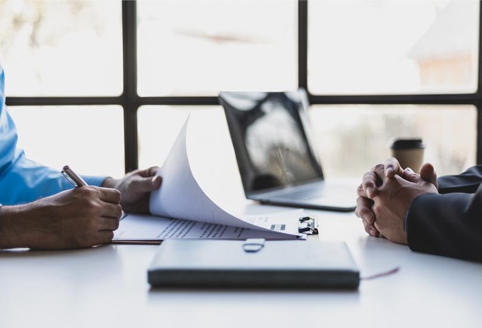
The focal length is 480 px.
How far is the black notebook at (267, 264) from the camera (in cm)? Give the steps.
Edges: (150, 264), (358, 265)
Real size: about 27.7 cm
Apparent size = sqrt((358 - 150)^2 + (265 - 264)^2) = 208 px
Depth = focal length * real size / apparent size = 480 * 27.7 / 208 = 63.9 cm
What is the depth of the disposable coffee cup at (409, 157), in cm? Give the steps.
Edges: (417, 137), (417, 173)
Real size: about 10.8 cm
Apparent size = 173 - 137 = 36 px
Depth = focal length * real size / apparent size = 480 * 10.8 / 36 = 144.0 cm
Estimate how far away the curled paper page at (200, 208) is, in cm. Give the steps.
Edges: (186, 117), (304, 238)
Real size: about 35.2 cm
Apparent size = sqrt((304 - 186)^2 + (238 - 117)^2) = 169 px
Depth = focal length * real size / apparent size = 480 * 35.2 / 169 = 100.0 cm
